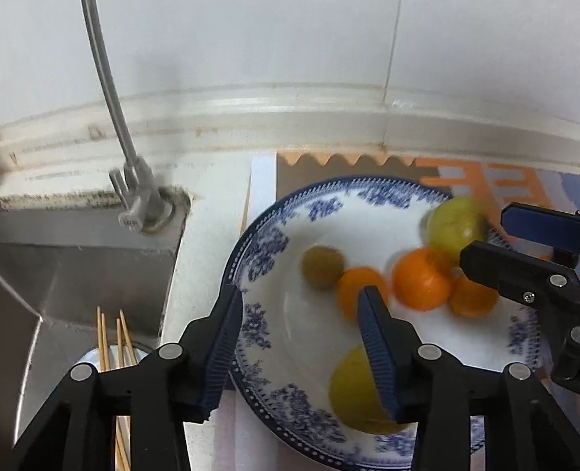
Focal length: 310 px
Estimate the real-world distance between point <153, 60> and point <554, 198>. 44.7 cm
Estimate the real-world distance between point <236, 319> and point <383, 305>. 5.4 cm
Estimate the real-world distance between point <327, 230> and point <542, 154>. 32.6 cm
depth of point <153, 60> 24.0 cm
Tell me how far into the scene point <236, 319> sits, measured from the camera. 11.6 cm
